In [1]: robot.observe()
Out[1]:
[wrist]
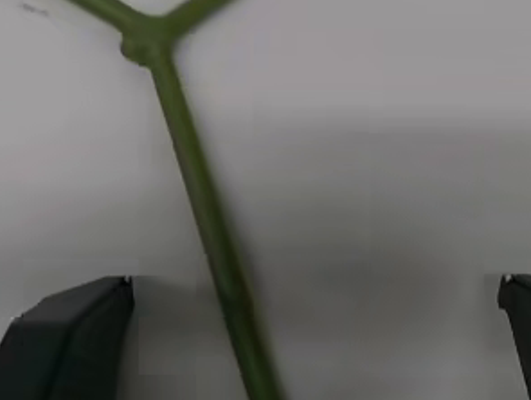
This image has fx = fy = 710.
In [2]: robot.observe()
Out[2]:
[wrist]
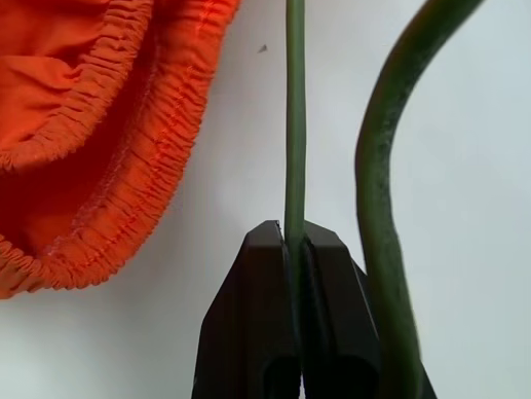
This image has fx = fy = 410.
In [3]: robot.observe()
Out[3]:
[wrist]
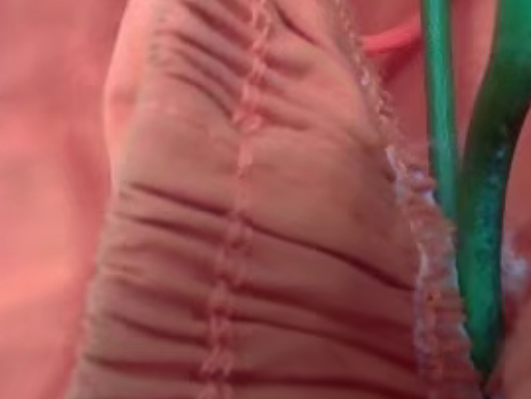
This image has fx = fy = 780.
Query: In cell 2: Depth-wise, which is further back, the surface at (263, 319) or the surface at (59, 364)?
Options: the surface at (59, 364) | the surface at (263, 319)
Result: the surface at (59, 364)
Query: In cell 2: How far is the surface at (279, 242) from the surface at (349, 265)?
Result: 1.4 cm
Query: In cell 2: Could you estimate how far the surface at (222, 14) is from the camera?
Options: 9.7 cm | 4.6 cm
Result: 9.7 cm
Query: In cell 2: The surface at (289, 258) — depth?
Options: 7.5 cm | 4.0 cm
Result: 7.5 cm
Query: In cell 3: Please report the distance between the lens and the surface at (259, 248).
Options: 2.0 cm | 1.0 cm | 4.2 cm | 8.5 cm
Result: 8.5 cm
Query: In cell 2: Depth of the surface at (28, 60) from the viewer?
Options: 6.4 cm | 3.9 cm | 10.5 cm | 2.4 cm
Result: 10.5 cm
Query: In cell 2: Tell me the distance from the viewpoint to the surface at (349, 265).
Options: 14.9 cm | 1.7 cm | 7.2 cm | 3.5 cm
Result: 7.2 cm
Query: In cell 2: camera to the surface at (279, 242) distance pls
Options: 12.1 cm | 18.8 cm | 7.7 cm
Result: 7.7 cm
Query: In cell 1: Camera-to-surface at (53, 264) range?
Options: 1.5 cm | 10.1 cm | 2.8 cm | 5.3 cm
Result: 10.1 cm
